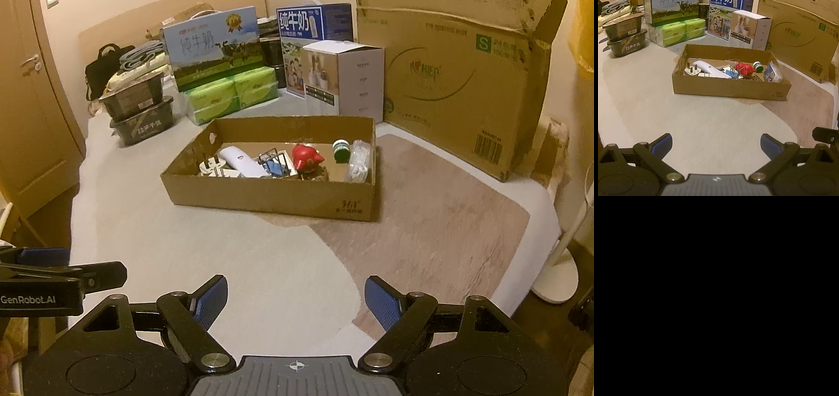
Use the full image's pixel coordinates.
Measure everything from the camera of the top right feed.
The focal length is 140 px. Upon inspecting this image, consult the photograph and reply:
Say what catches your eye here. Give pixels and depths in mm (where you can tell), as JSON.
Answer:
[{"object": "box stand milk cartons", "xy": [674, 4], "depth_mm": 570}, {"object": "clear packet", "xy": [772, 73]}, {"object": "big cardboard box", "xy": [802, 27], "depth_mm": 477}, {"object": "white carton", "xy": [749, 30], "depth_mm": 529}, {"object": "small green-capped bottle", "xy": [758, 66], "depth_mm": 505}, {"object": "red toy", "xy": [745, 69], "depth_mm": 464}]

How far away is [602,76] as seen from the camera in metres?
0.432

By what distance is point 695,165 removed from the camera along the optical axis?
0.855ft

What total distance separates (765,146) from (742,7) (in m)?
0.652

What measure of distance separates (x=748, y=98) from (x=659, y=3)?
22.38 inches

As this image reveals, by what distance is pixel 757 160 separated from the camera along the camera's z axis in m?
0.279

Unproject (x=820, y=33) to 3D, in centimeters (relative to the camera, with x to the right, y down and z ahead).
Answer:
(41.3, -25.9, 43.2)

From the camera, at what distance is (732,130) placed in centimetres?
33.0

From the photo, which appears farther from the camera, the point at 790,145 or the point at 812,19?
the point at 812,19

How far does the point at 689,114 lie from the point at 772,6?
573mm

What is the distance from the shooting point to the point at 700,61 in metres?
0.488

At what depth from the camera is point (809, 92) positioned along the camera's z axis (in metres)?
0.473

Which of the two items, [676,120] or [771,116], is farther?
[771,116]

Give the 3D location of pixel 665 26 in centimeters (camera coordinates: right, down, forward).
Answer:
(-24.6, -33.5, 58.3)

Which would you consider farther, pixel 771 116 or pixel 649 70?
pixel 649 70

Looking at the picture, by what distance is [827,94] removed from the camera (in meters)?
0.479

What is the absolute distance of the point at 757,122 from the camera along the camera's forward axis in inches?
13.98

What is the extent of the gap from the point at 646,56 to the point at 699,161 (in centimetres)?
49.6
